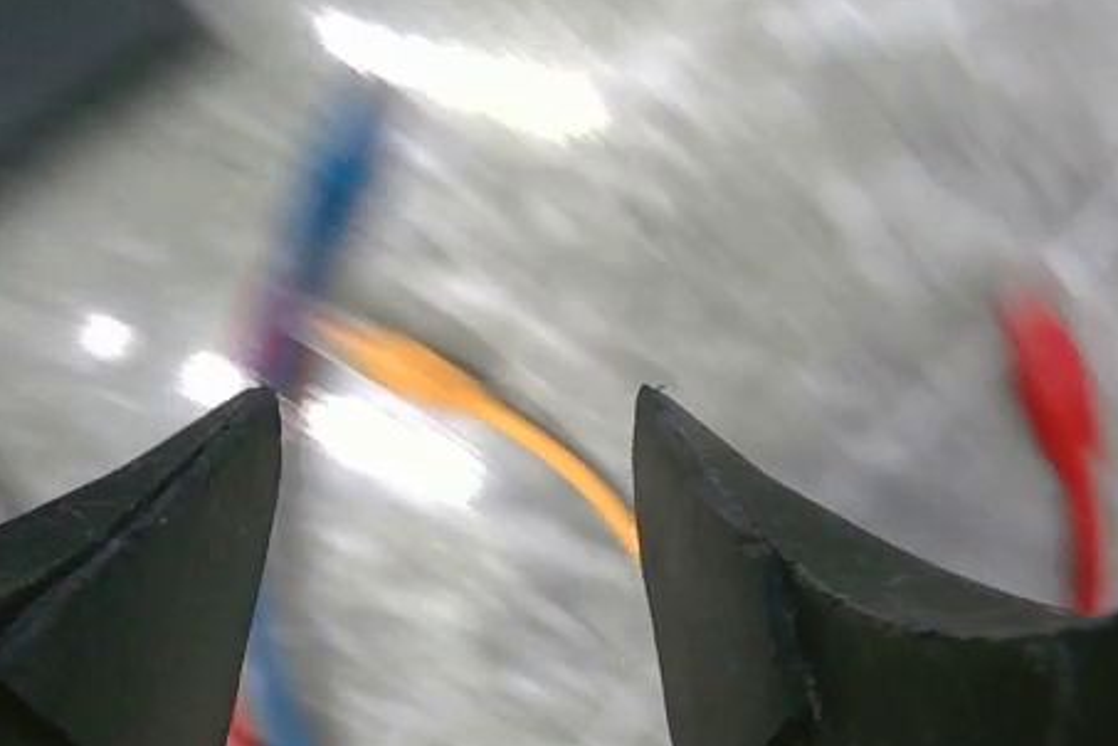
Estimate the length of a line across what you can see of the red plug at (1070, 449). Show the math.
Real size: about 6.3 cm
Edge pixels: (1029, 294), (1102, 566)
Size in the image = sqrt((1102 - 1029)^2 + (566 - 294)^2) = 282 px
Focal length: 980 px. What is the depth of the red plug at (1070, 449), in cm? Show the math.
Distance = focal length * real size / size in the image = 980 * 6.3 / 282 = 21.9 cm
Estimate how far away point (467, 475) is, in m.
0.249
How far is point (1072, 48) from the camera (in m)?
0.216
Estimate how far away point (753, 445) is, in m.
0.234
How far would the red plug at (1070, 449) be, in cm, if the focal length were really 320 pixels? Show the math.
Distance = focal length * real size / size in the image = 320 * 6.3 / 282 = 7.1 cm
